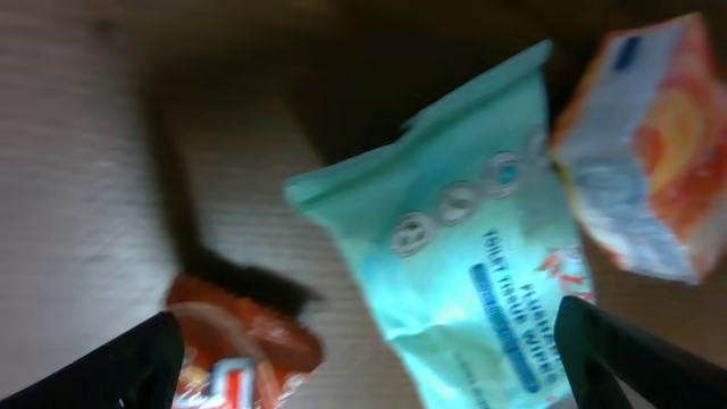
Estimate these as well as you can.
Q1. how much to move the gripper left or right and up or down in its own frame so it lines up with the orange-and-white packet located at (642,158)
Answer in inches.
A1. 3.1 in to the right and 1.6 in up.

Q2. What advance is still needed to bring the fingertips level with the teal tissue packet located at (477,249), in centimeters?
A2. 2.3 cm.

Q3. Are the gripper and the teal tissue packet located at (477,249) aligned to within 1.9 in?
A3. Yes.

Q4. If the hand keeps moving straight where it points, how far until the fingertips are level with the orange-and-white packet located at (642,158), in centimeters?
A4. 2.8 cm.

